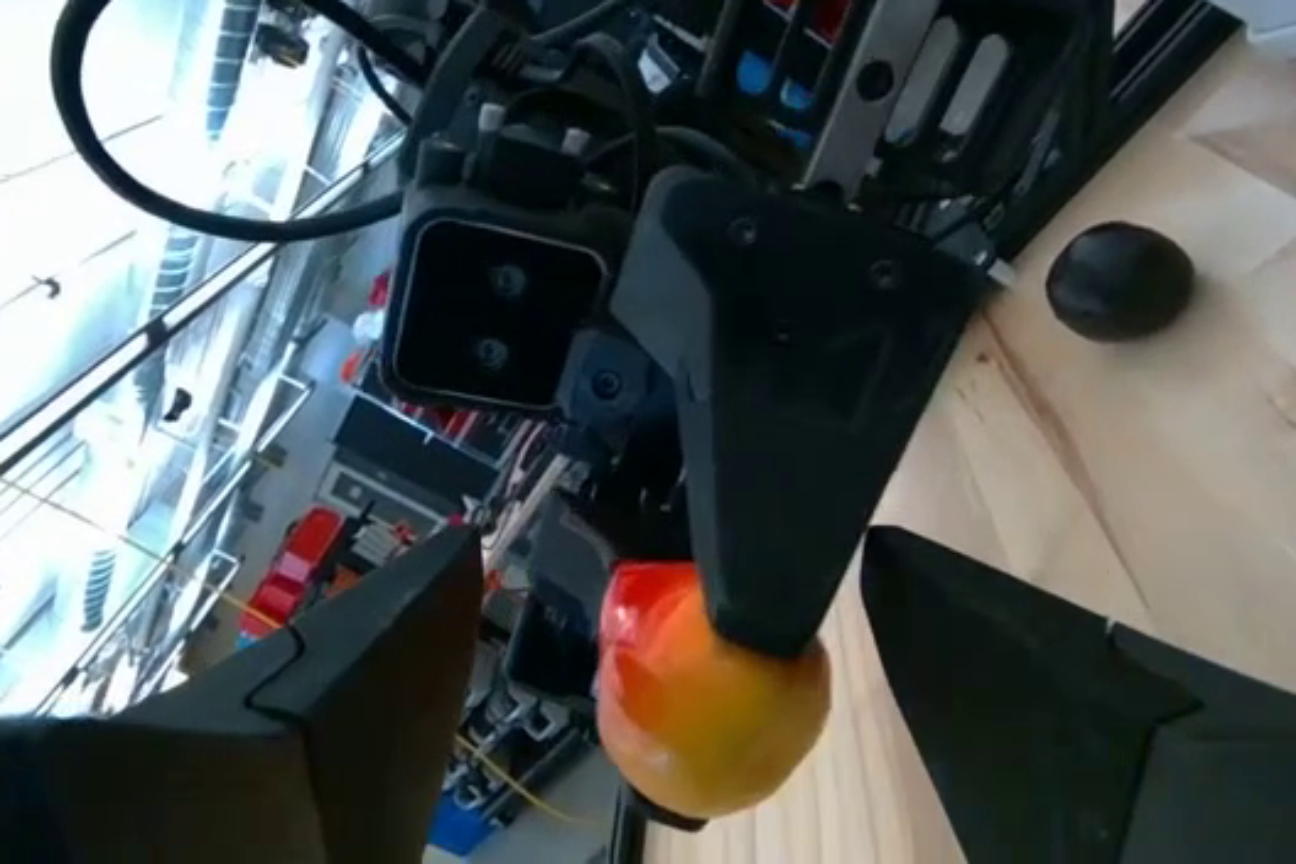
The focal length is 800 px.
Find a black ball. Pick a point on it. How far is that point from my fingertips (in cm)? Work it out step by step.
Where the fingertips would meet: pixel (679, 568), depth ≈ 11.0 cm
Black ball: pixel (1120, 283), depth ≈ 36.3 cm
Ahead = object depth − fingertip depth = 36.3 − 11.0 = 25.3 cm
Right of the fingertips ≈ 22.7 cm
Down from the fingertips ≈ -8.6 cm
Distance = √(ahead² + right² + down²) = √(25.3² + 22.7² + (-8.6)²) = 35.1 cm
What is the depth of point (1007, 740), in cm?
7.4
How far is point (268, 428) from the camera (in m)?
5.143
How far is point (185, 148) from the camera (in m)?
4.017
